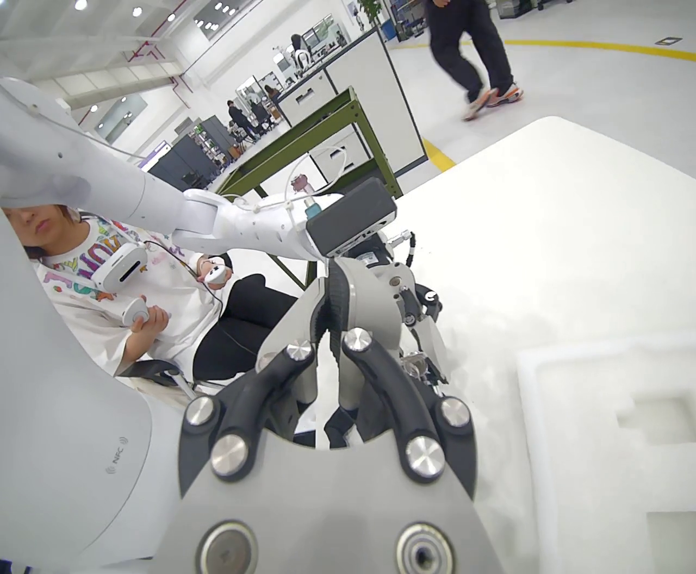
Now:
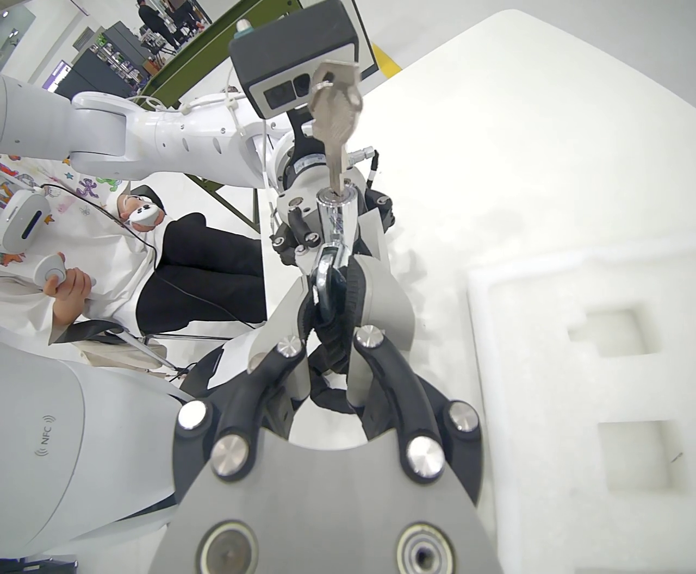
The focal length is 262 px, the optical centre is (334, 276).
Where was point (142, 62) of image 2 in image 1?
[228, 147]
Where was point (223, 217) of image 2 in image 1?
[281, 279]
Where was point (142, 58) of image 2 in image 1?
[228, 145]
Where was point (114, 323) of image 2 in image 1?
[173, 365]
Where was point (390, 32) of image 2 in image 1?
[438, 128]
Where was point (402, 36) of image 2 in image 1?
[449, 132]
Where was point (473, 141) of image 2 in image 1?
[517, 231]
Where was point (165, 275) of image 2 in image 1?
[225, 327]
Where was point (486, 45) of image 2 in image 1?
[527, 149]
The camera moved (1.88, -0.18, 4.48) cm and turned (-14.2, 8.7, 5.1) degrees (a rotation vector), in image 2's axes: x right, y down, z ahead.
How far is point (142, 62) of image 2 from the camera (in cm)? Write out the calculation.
Match in image 1: (228, 147)
Lens distortion: too large to triangulate
Estimated depth ≈ 404.2 cm
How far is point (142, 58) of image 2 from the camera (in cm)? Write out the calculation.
Match in image 1: (228, 145)
Lens distortion: too large to triangulate
Estimated depth ≈ 401.5 cm
